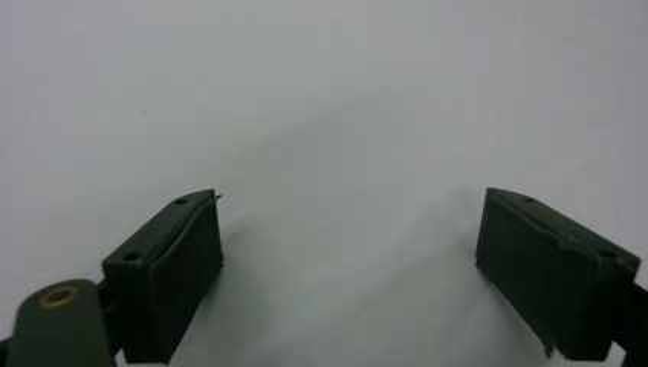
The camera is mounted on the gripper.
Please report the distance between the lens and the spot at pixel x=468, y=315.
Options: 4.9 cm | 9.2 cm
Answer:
9.2 cm
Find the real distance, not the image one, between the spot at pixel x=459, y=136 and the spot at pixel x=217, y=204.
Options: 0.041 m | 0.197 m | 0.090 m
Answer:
0.090 m
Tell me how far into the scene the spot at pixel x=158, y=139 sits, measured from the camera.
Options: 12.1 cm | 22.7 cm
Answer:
12.1 cm
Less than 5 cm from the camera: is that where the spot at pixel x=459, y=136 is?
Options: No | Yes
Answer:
No
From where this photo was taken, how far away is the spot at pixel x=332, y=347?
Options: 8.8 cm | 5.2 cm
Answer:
8.8 cm
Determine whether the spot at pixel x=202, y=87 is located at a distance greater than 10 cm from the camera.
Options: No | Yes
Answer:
Yes
